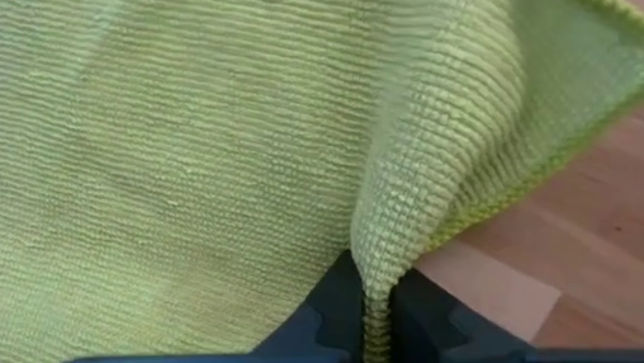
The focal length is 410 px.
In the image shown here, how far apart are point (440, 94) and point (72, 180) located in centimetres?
10.0

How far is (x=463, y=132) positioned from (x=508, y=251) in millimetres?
32

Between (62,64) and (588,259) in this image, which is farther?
(62,64)

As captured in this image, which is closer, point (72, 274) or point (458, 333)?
point (458, 333)

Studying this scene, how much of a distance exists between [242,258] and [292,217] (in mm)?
18

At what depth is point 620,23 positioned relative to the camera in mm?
87

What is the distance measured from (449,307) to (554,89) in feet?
0.19

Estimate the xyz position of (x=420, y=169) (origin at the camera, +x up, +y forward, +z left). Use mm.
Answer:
(2, 87, -21)

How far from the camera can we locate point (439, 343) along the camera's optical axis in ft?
0.20

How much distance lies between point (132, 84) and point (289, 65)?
4.3 cm

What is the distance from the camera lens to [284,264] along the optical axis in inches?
4.30

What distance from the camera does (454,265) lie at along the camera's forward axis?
98 mm

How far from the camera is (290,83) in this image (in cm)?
10.6

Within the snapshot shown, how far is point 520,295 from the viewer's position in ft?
0.31

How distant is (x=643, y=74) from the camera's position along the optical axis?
0.282 feet

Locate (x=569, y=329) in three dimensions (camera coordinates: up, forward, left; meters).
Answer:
(-0.035, 0.094, -0.059)

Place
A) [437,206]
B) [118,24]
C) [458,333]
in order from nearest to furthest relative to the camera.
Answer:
[458,333], [437,206], [118,24]

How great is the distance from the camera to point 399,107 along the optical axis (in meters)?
0.09

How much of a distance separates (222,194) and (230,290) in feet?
0.09

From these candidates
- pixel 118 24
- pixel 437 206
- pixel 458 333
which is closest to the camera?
pixel 458 333

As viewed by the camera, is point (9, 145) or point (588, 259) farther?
point (9, 145)

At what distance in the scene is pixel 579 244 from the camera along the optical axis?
9.2 cm

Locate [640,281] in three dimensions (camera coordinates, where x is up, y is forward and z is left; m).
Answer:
(-0.023, 0.090, -0.073)
